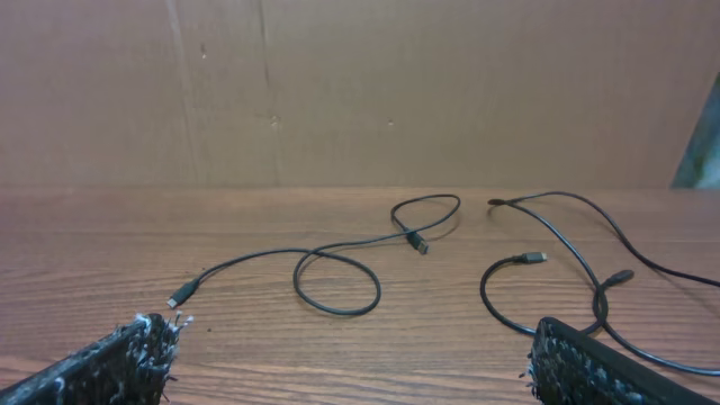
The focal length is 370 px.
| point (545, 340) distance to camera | 3.5 inches |
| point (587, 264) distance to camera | 16.5 inches |
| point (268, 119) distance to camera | 23.7 inches |
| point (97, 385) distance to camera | 2.6 inches |
